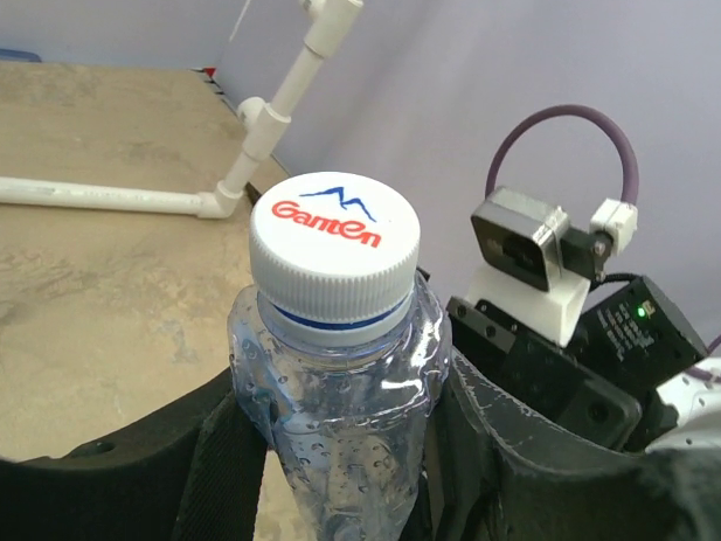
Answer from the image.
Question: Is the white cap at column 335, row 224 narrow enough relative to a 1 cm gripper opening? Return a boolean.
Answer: false

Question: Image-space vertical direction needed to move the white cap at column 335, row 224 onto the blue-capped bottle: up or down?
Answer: down

